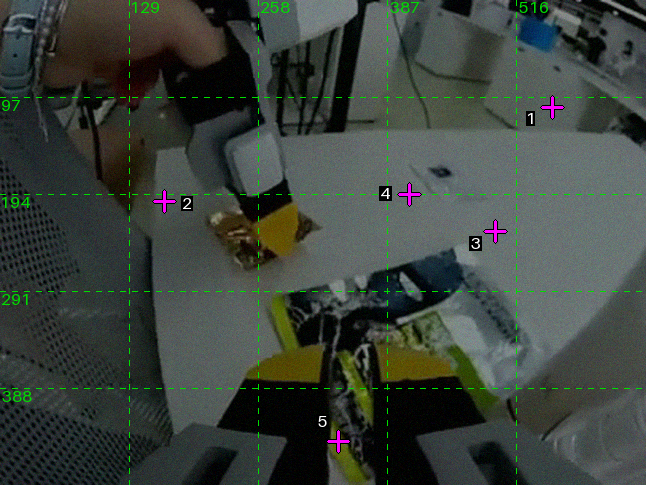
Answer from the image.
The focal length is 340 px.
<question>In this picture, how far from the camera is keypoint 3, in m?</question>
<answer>0.278 m</answer>
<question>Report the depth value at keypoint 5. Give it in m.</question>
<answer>0.149 m</answer>
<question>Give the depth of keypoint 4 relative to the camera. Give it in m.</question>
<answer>0.301 m</answer>
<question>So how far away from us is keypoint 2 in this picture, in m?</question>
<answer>0.256 m</answer>
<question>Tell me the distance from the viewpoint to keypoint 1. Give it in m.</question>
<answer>1.974 m</answer>
